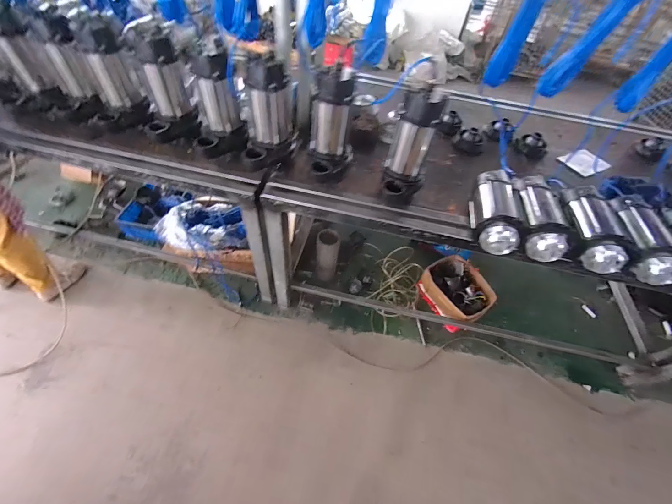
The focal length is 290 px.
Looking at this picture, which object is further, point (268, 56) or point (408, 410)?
point (408, 410)

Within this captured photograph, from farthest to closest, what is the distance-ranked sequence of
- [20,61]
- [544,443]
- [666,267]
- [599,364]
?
[599,364], [544,443], [20,61], [666,267]

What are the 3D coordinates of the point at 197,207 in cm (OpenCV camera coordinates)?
(-78.0, -25.1, 163.7)

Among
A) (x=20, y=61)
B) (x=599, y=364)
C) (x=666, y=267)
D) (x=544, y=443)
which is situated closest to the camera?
(x=666, y=267)

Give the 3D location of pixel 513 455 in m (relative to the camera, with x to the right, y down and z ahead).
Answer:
(0.774, 0.889, 1.272)

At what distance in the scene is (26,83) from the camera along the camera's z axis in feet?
3.608

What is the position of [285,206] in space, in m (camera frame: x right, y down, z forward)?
(-0.176, -0.159, 1.015)

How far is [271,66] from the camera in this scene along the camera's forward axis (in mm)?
826

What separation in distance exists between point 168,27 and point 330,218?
773mm

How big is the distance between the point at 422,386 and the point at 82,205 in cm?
248.4

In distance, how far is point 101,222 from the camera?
183.6 centimetres

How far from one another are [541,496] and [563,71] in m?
1.577

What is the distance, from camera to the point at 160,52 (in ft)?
3.011

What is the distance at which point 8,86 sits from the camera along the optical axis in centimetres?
109.7

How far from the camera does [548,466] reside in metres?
1.221

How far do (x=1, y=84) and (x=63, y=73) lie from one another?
270mm

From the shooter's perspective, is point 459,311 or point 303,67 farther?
point 459,311

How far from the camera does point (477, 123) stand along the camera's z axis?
1.401 meters

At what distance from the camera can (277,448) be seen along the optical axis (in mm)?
1205

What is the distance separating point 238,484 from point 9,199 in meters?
1.536

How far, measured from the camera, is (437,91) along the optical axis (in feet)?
2.681

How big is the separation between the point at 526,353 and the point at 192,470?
169.1 cm
